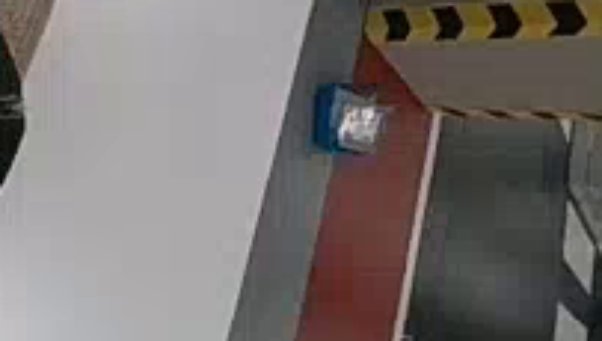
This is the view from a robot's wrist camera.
1. How far does the camera sit from the surface at (517, 155)?
A) 3.02 m
B) 4.61 m
B
2. What is the distance between the camera and the surface at (232, 45)?
A) 0.42 m
B) 0.83 m
A
3. what is distance of the surface at (446, 256) to the camera
A) 2.02 m
B) 3.46 m
C) 1.17 m
B
4. How far is the surface at (576, 306) from me, looking through this camera?
A) 27.99 m
B) 6.98 m
C) 13.98 m
B
5. Range to the surface at (185, 197)?
A) 0.27 m
B) 0.39 m
B
6. Find the real distance, not the image one, between the surface at (550, 324) and the surface at (446, 256).
A) 4.94 m
B) 2.94 m
B
